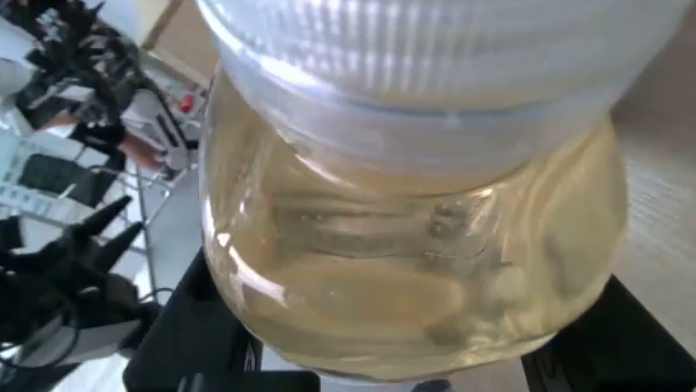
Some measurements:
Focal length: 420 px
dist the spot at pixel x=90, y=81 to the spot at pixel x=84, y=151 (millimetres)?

1673 millimetres.

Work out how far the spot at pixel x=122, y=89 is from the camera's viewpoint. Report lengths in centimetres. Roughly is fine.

154 centimetres.

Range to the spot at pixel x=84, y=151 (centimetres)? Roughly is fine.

282 centimetres.

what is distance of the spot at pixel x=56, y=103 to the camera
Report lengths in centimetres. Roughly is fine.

146 centimetres.

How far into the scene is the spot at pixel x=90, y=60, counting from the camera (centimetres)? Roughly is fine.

146 centimetres.

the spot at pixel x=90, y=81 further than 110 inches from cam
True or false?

False.

